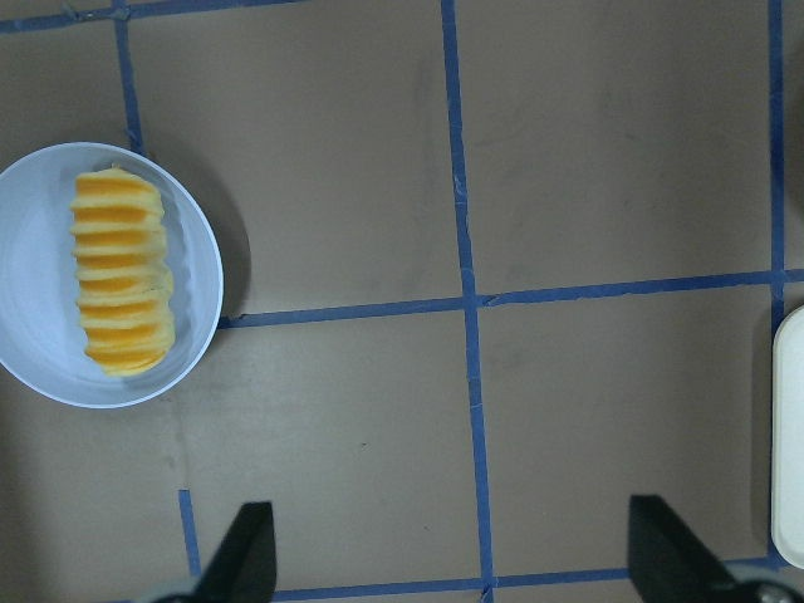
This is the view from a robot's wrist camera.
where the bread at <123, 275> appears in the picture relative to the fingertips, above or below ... Above.
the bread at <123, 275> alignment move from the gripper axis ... Left 21 cm, then up 5 cm.
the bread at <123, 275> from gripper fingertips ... 34 cm.
